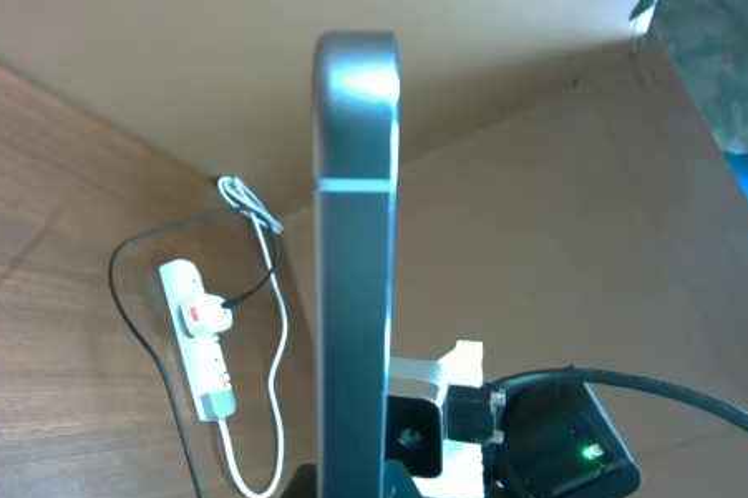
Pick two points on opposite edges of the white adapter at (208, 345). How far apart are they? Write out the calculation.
Physical span ≈ 20.0 cm
Endpoints: (187, 262), (226, 416)
Span in the image = √((226 - 187)² + (416 - 262)²) = 159 px
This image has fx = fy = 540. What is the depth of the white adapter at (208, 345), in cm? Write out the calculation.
Depth = focal length · physical span / span in the image = 540 · 20.0 / 159 = 67.9 cm
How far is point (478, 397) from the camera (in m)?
0.203
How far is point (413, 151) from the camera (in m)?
1.004
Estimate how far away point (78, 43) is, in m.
0.558
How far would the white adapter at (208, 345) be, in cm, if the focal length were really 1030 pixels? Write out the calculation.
Depth = focal length · physical span / span in the image = 1030 · 20.0 / 159 = 129.6 cm
